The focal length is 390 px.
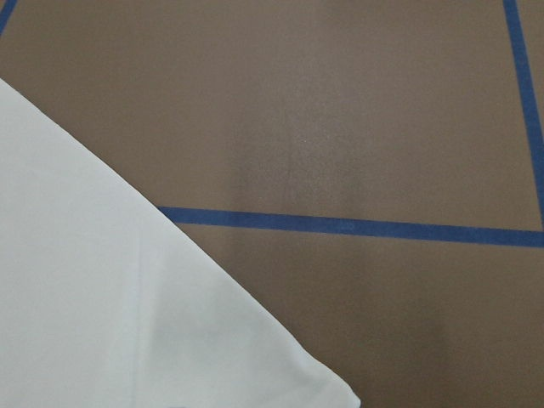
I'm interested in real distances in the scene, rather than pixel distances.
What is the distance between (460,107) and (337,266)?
0.454ft

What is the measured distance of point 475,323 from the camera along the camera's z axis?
0.697 ft

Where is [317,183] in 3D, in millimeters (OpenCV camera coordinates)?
(28, -12, 247)

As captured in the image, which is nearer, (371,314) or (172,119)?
(371,314)

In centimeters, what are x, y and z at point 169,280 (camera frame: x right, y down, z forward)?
(-6.0, 4.5, 22.8)

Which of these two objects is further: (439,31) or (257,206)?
(439,31)

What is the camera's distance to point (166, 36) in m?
0.297

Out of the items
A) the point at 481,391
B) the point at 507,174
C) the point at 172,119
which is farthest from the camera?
the point at 172,119

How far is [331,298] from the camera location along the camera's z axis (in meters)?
0.221

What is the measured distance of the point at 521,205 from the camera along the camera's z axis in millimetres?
236

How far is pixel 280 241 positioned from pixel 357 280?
0.162ft

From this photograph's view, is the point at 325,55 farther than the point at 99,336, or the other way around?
the point at 325,55

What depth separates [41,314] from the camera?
224 millimetres

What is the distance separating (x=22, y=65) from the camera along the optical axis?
0.293m

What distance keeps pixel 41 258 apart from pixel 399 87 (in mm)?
256

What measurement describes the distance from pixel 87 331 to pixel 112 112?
146 mm

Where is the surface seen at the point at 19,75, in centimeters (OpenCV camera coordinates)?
(-18.8, -9.5, 29.0)

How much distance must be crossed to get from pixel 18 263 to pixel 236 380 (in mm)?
148

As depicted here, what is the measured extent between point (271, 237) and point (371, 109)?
0.367 feet

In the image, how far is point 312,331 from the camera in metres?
0.215

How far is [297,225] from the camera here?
237mm

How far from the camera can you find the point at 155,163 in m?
0.257

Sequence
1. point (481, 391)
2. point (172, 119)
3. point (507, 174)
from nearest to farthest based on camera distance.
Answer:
point (481, 391) < point (507, 174) < point (172, 119)
